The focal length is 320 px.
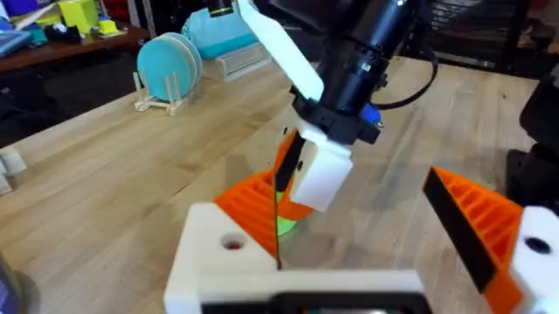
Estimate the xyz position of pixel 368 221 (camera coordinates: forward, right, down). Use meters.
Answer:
(0.388, 0.111, 0.075)

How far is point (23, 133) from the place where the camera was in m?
1.32

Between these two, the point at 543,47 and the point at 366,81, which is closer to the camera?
the point at 366,81

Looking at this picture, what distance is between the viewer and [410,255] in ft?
1.14

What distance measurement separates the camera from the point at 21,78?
4.066 feet

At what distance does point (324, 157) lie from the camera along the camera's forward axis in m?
0.26

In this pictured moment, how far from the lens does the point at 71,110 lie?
7.783 feet

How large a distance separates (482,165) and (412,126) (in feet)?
0.44

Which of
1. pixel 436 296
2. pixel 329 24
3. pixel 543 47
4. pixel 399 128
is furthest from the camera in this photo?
pixel 543 47

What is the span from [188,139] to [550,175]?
503 mm

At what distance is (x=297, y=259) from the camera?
0.34m

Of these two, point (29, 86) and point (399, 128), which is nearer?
point (399, 128)

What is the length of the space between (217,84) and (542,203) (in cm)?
61.3

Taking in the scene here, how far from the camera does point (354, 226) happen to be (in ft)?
1.25

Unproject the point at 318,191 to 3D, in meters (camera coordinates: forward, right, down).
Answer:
(0.272, 0.035, 0.027)

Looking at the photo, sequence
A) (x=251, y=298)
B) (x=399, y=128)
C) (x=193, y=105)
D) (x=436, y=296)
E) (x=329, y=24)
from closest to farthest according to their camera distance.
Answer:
(x=251, y=298)
(x=329, y=24)
(x=436, y=296)
(x=399, y=128)
(x=193, y=105)

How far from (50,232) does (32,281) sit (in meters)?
0.07

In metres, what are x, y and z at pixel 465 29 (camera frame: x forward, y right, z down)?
(1.682, 1.000, -0.693)

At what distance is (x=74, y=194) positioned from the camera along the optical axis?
42.1 cm

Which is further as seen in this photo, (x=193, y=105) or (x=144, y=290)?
(x=193, y=105)

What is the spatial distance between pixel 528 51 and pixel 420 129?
153.9cm

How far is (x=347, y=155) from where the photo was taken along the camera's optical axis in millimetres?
268

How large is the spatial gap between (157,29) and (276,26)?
2505mm
